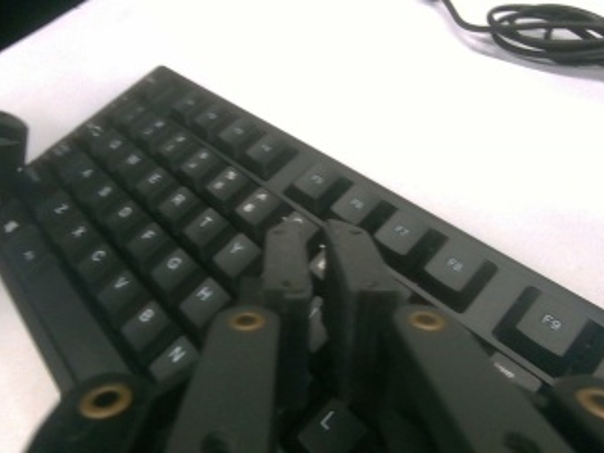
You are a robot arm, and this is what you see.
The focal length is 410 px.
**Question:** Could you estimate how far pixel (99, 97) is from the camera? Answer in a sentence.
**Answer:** The z-distance from the camera to pixel (99, 97) is 26 cm.

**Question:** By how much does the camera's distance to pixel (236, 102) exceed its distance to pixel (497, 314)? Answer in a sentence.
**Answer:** Pixel (236, 102) is farther from the camera than pixel (497, 314) by 11 cm.

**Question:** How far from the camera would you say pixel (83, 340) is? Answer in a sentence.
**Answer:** The image puts pixel (83, 340) at a depth of 14 cm.

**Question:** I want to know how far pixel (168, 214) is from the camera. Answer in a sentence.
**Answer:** Pixel (168, 214) lies at roughly 16 cm from the camera.

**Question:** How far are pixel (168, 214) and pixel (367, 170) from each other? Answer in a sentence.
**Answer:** Between pixel (168, 214) and pixel (367, 170), the distance is 9 cm.

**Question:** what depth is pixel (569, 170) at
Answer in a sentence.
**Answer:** In this image, the depth of pixel (569, 170) is roughly 17 cm.

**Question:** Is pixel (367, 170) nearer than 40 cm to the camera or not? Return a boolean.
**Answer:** true

